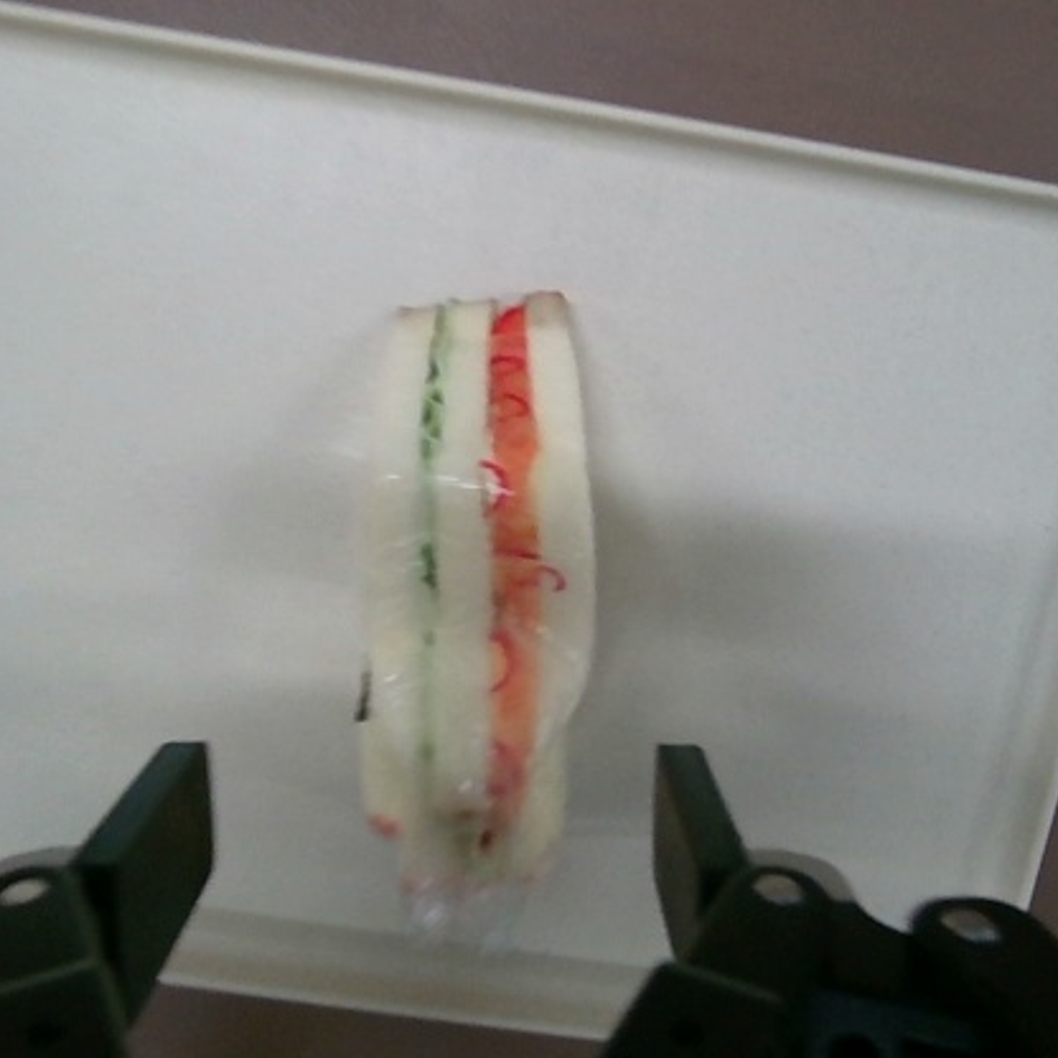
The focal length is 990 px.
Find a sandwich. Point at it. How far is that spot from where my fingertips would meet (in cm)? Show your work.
Where the fingertips would meet: at (439, 777), depth: about 16.3 cm
Sandwich: at (469, 626), depth: about 22.4 cm
Forward = object depth - fingertip depth = 22.4 - 16.3 = 6.1 cm
Right of the fingertips: about 0.2 cm
Down from the fingertips: about -1.5 cm
Total distance = sqrt(forward^2 + right^2 + down^2) = sqrt(6.1^2 + 0.2^2 + (-1.5)^2) = 6.3 cm
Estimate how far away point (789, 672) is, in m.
0.288
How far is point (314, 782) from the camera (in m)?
0.292
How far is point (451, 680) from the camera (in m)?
0.223
